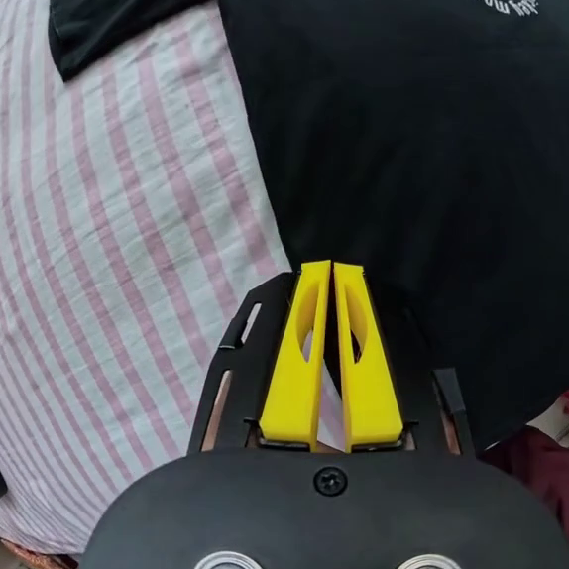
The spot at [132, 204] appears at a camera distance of 22.7cm.
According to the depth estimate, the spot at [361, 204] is 21.6cm from the camera.
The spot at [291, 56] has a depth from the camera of 19.4cm.
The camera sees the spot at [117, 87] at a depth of 21.2cm.
